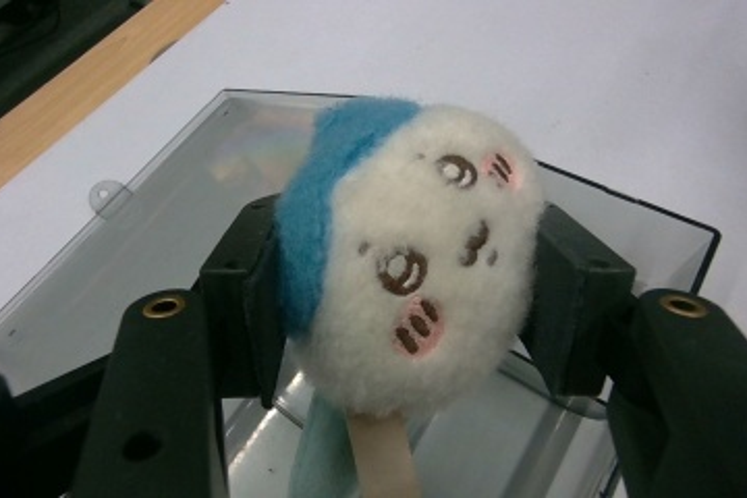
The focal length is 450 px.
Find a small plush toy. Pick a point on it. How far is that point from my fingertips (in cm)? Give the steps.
Where the fingertips would meet: pixel (405, 257), depth ≈ 11.2 cm
Small plush toy: pixel (409, 210), depth ≈ 7.2 cm
Forward = object depth - fingertip depth = 7.2 - 11.2 = -4.0 cm
Right of the fingertips ≈ -0.3 cm
Down from the fingertips ≈ -0.8 cm
Total distance = sqrt(forward^2 + right^2 + down^2) = sqrt((-4.0)^2 + (-0.3)^2 + (-0.8)^2) = 4.1 cm
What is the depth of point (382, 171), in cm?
7.4
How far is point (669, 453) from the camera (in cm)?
5.6
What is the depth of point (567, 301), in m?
0.076
